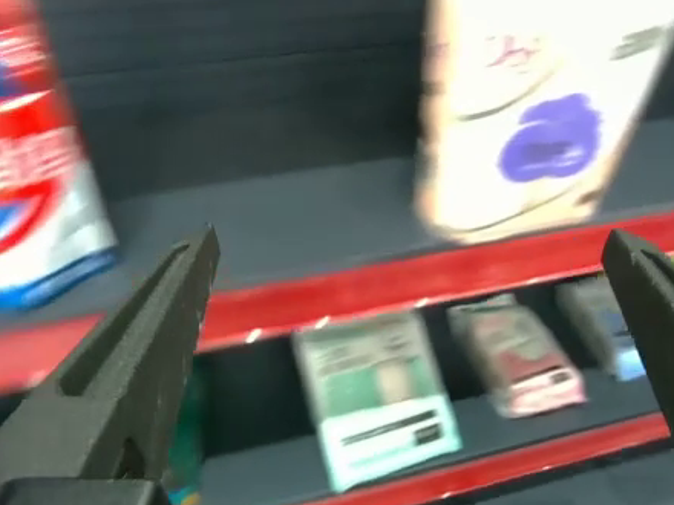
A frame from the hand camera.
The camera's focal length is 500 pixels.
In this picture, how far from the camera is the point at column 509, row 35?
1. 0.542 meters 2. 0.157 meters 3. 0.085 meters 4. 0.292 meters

4

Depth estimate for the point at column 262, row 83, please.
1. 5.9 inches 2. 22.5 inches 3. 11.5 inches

2

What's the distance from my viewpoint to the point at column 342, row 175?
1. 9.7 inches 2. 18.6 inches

2

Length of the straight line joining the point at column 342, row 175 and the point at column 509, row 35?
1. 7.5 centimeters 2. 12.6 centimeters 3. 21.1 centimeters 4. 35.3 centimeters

3

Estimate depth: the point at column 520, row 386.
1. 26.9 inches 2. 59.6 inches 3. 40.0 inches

1

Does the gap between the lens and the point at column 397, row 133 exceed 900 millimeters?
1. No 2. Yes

1

